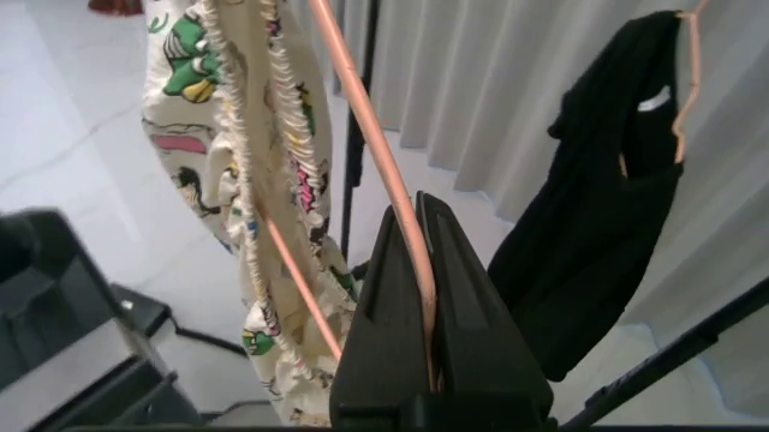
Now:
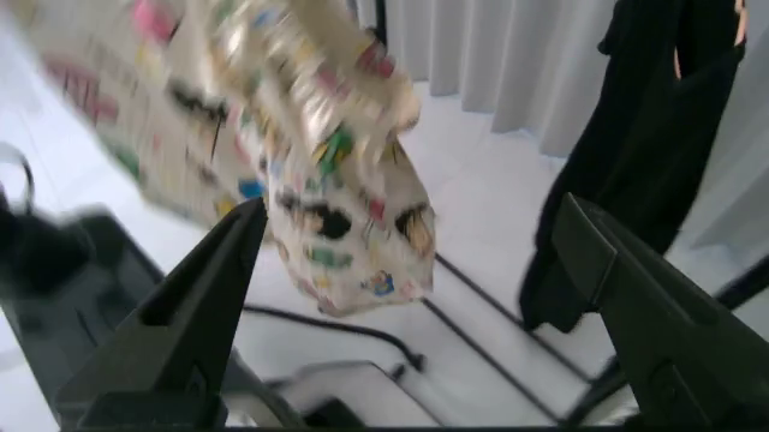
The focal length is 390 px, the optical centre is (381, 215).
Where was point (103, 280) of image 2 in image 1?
[43, 283]
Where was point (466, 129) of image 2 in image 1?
[430, 182]
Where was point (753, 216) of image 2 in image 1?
[673, 300]
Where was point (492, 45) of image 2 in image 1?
[463, 110]
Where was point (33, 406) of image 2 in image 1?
out of view
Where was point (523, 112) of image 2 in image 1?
[483, 175]
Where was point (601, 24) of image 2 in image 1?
[560, 110]
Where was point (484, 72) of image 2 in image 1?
[453, 133]
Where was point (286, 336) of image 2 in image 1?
[220, 366]
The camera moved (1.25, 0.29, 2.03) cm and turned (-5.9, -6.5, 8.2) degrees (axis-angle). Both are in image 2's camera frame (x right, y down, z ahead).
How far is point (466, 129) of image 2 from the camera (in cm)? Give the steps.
In image 1: (430, 182)
Lens distortion: small
Corrected for the turn = (430, 182) rotated by (5.9, 6.5, -8.2) degrees = (468, 130)
Shift in x = 468 - 466 = 2 px, too small to triangulate
Estimated depth ≈ 166.7 cm
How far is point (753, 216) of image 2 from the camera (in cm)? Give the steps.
In image 1: (673, 300)
Lens distortion: too large to triangulate
Estimated depth ≈ 108.0 cm
